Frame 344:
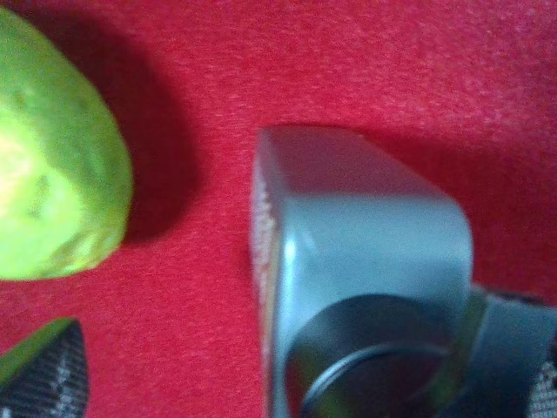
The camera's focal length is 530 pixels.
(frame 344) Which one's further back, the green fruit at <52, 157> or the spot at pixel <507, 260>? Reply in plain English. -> The spot at pixel <507, 260> sits farther back.
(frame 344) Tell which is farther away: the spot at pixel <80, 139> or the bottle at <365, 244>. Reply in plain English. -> The spot at pixel <80, 139> is farther.
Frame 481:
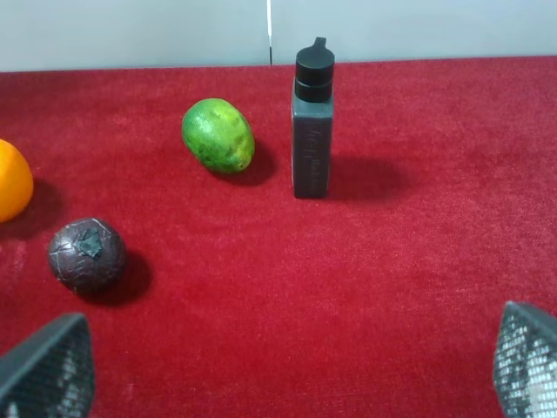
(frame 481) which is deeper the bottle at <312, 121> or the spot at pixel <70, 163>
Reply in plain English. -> That would be the spot at pixel <70, 163>.
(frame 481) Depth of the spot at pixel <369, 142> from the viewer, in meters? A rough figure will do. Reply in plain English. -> Depth: 0.56 metres.
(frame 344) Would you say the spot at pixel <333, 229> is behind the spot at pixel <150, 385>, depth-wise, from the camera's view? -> no
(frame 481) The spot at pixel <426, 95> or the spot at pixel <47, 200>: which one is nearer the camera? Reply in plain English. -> The spot at pixel <47, 200>, I think.
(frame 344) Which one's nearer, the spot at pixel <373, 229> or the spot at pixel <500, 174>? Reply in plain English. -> The spot at pixel <373, 229> is the nearer one.
